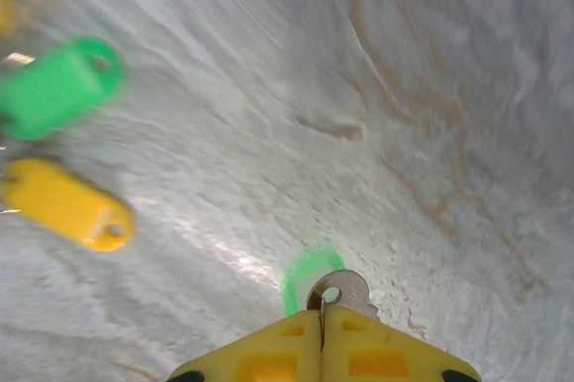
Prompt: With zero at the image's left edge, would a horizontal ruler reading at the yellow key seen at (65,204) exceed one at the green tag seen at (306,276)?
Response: No.

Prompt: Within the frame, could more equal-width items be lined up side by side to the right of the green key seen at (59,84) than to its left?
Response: Yes.

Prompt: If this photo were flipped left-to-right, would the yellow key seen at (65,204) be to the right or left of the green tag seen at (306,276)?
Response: Right.

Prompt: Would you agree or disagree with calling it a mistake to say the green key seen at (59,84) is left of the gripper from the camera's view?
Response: Disagree.

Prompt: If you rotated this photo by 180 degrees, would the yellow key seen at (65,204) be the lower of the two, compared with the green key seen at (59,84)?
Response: No.

